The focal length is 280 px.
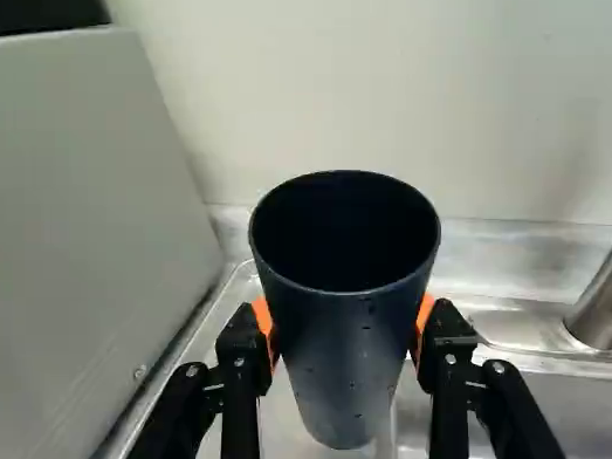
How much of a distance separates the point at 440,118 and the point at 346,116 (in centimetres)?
10.7

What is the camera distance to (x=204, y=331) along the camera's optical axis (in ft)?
1.174

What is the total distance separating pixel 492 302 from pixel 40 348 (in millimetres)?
458

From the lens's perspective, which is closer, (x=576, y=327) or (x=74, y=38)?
(x=74, y=38)

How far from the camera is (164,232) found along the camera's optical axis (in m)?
0.322

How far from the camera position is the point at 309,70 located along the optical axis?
317 millimetres

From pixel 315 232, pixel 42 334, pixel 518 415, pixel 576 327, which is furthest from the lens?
pixel 576 327

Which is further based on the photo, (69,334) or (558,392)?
(558,392)

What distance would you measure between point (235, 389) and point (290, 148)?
1.024 ft

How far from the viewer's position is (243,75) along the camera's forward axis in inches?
13.39

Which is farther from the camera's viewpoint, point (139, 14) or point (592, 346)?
point (139, 14)

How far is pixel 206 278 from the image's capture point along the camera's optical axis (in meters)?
0.398

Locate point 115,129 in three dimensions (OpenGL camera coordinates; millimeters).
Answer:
(-161, 85, -262)

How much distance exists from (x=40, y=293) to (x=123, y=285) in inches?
2.63

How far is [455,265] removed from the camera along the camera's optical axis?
1.215 ft

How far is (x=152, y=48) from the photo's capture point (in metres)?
0.353

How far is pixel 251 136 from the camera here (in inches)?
15.01

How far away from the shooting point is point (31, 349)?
0.682 feet

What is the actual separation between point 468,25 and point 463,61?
0.030m

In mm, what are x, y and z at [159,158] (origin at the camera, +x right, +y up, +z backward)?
(-149, 73, -311)

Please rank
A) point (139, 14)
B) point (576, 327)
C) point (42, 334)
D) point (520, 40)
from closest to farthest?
point (42, 334) < point (520, 40) < point (576, 327) < point (139, 14)

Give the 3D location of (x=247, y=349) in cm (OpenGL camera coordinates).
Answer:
(-2.5, -5.1, -12.2)
